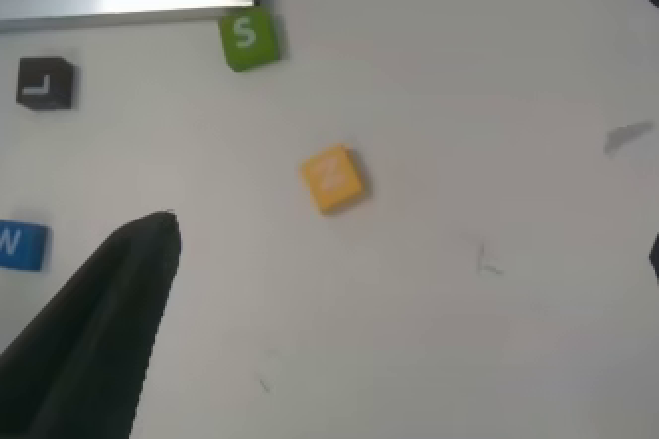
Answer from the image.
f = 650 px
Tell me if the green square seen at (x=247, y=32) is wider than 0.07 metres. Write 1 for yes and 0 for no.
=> 0
